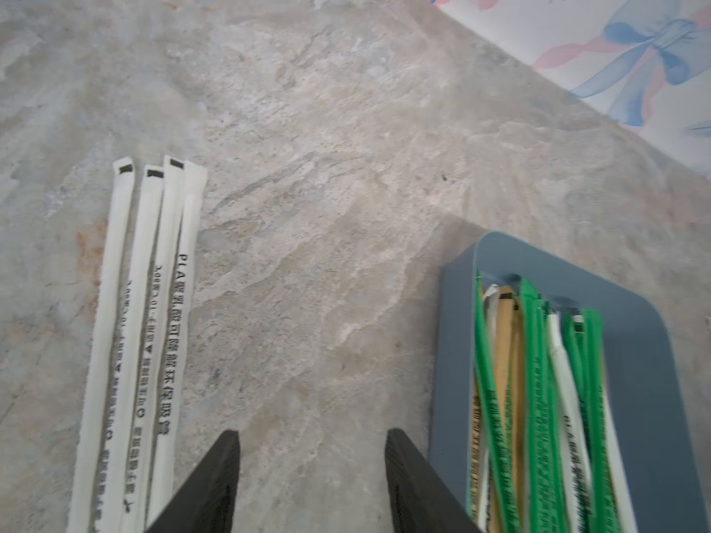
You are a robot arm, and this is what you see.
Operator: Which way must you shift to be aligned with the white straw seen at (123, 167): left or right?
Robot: left
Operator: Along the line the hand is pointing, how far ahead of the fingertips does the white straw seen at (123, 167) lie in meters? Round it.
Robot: 0.13 meters
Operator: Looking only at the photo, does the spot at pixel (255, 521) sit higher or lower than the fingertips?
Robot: lower
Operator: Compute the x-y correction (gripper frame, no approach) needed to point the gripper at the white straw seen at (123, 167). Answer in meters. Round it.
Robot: left by 0.12 meters, up by 0.06 meters
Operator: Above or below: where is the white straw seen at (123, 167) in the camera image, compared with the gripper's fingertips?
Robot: above
